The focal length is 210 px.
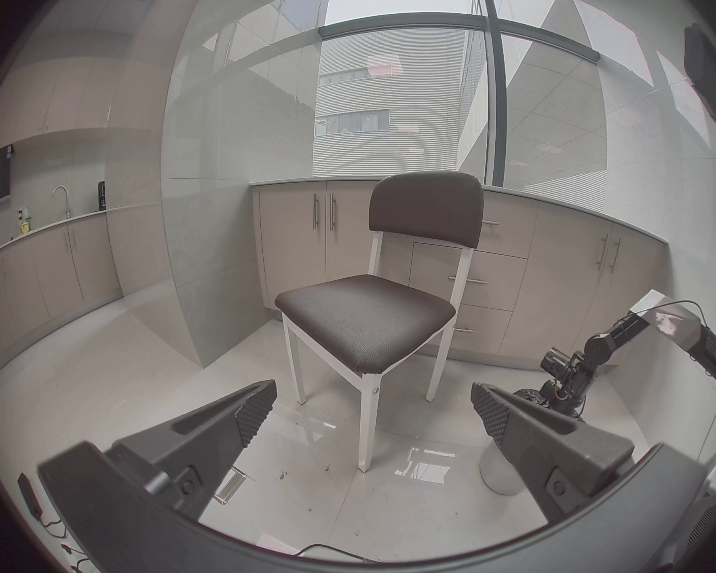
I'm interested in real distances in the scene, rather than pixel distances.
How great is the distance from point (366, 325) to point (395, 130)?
1.273 meters

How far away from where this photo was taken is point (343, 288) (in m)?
0.599

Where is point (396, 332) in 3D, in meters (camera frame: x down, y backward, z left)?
(0.092, -0.405, -0.076)

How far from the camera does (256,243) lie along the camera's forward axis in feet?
3.371

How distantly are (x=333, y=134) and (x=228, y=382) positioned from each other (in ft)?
5.166

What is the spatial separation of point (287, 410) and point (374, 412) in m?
0.457

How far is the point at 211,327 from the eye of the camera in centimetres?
83.9

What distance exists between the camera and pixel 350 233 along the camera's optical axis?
2.777ft

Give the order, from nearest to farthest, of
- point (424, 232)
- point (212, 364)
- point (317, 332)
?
1. point (317, 332)
2. point (424, 232)
3. point (212, 364)

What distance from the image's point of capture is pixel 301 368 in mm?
897

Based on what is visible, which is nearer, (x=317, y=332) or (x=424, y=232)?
(x=317, y=332)

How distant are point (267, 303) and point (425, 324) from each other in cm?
97.4

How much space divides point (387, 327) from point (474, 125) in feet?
4.258

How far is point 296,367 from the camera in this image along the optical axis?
2.138ft

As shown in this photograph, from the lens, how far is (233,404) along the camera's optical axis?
67 millimetres

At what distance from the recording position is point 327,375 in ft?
2.849

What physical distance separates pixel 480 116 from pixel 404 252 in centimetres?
100.4

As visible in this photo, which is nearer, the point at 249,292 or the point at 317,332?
the point at 317,332

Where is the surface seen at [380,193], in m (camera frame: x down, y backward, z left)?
(-0.316, -0.670, -0.075)

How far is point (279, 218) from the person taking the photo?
92.8 centimetres

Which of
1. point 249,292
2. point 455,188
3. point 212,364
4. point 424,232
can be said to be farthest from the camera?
point 249,292

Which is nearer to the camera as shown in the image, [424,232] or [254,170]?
[424,232]

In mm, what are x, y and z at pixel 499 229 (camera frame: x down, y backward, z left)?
(-204, -644, -510)
